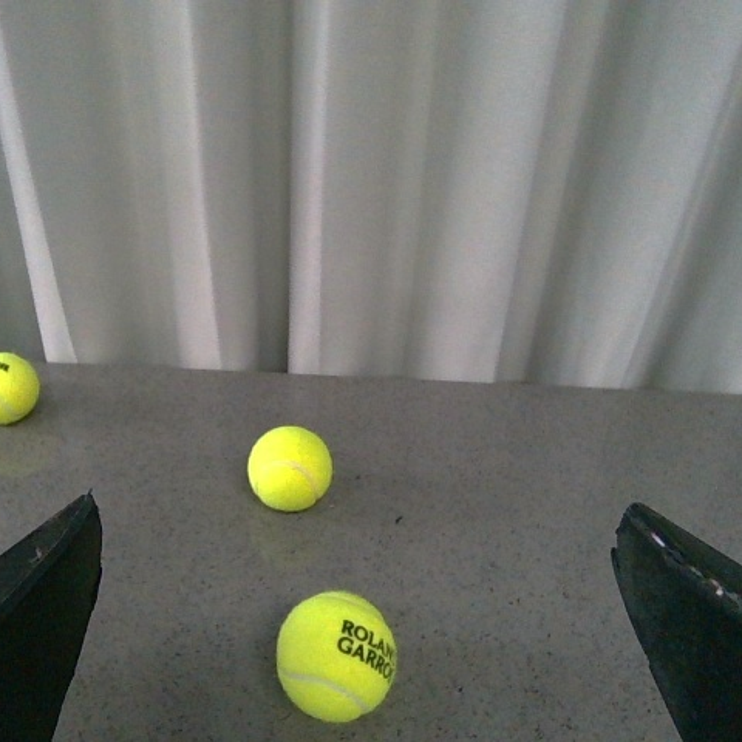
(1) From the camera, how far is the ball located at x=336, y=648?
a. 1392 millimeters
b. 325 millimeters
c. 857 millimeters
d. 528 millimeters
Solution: b
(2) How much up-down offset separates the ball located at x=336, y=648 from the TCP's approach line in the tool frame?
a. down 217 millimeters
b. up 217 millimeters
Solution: a
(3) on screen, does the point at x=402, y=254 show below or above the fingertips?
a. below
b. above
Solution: b
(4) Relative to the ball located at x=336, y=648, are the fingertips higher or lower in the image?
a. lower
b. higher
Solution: b
